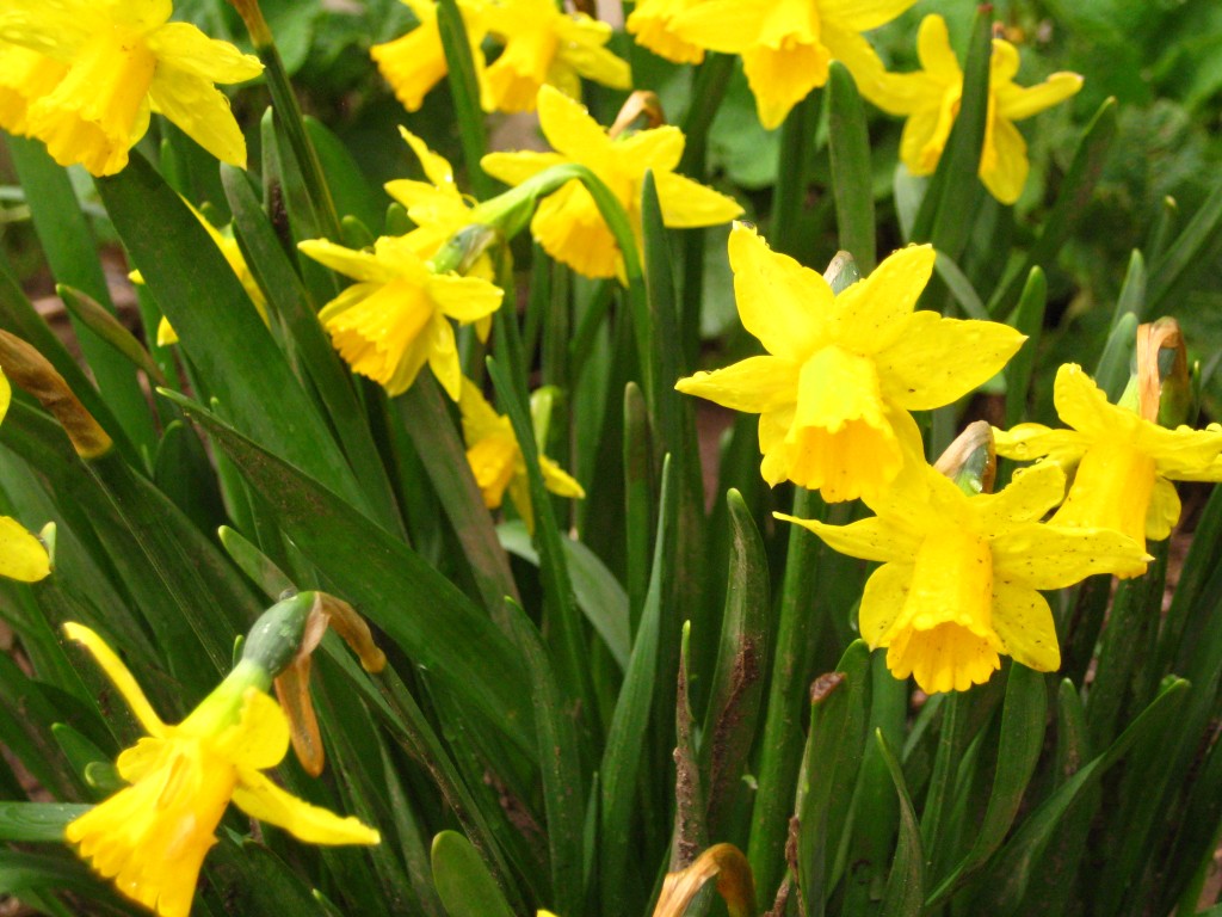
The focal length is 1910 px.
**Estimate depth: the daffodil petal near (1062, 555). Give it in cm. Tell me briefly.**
Depth: 28.4 centimeters.

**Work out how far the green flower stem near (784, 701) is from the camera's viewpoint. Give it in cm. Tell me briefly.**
Maybe 32.2 centimeters.

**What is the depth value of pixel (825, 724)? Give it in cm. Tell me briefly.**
Somewhere near 29.2 centimeters.

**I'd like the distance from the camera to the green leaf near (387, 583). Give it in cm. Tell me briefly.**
The green leaf near (387, 583) sits about 33.0 centimeters away.

